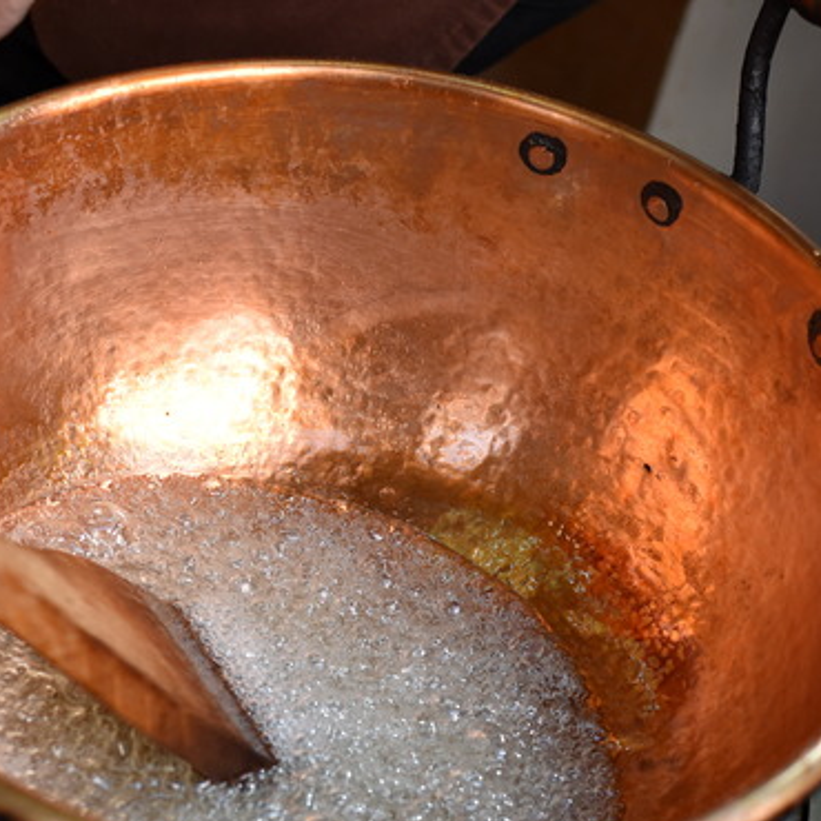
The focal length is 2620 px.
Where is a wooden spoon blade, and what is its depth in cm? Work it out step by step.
Location: (143, 666)
Edges: (32, 551), (260, 768)
Size in the image = √((260 − 32)² + (768 − 551)²) = 315 px
Actual size ≈ 10.8 cm
Distance from the camera = focal length × actual size / size in the image = 2620 × 10.8 / 315 = 89.8 cm
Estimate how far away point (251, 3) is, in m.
1.185
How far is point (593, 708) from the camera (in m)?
1.034
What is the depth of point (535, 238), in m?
1.070
